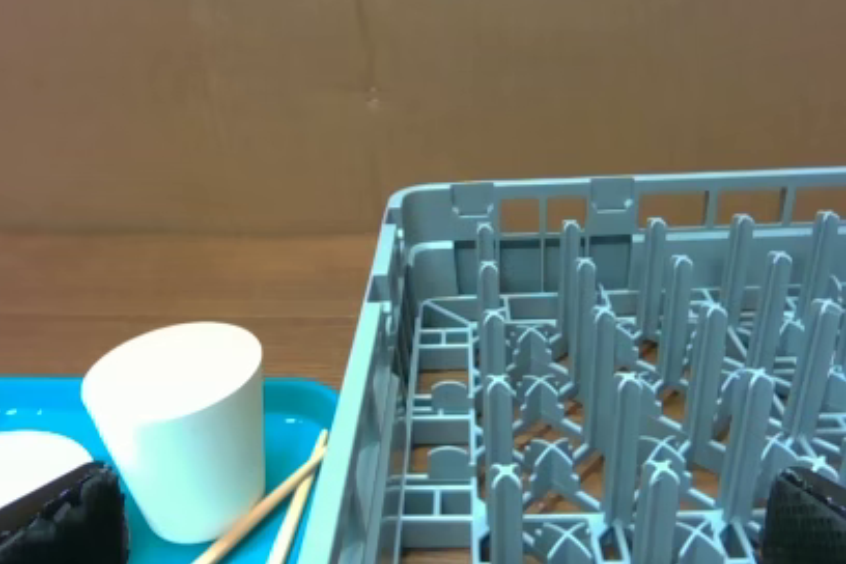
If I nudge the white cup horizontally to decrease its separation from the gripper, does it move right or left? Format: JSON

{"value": "right"}

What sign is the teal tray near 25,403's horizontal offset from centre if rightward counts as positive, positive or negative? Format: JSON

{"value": "negative"}

